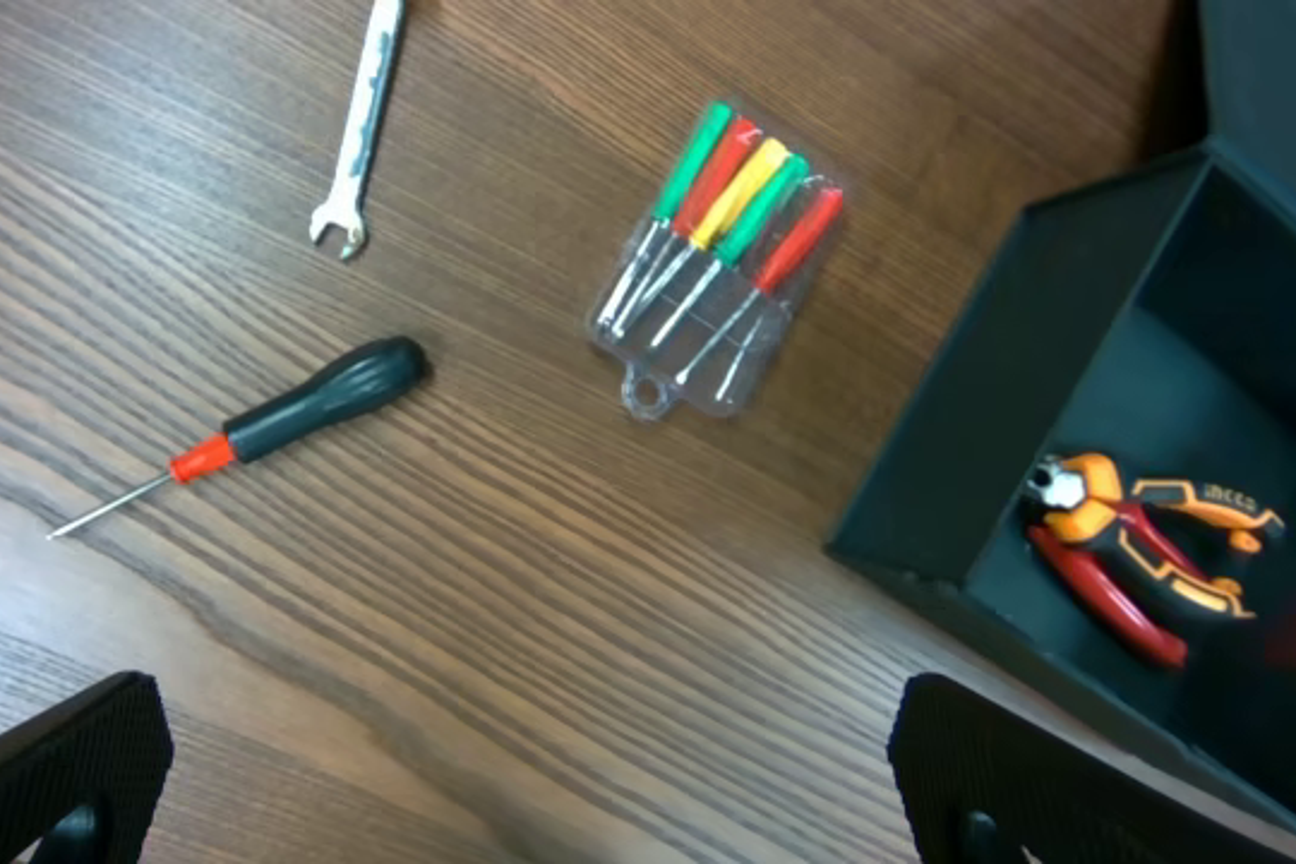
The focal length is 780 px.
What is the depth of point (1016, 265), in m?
0.33
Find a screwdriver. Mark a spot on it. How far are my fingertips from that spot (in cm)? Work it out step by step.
Where the fingertips would meet: pixel (528, 710), depth ≈ 9.5 cm
Screwdriver: pixel (368, 380), depth ≈ 28.0 cm
Ahead = object depth − fingertip depth = 28.0 − 9.5 = 18.5 cm
Right of the fingertips ≈ -5.9 cm
Down from the fingertips ≈ -5.3 cm
Total distance = √(ahead² + right² + down²) = √(18.5² + (-5.9)² + (-5.3)²) = 20.1 cm
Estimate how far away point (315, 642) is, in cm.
29.8
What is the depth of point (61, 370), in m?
0.28
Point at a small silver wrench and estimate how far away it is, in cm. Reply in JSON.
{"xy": [339, 214], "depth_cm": 29.0}
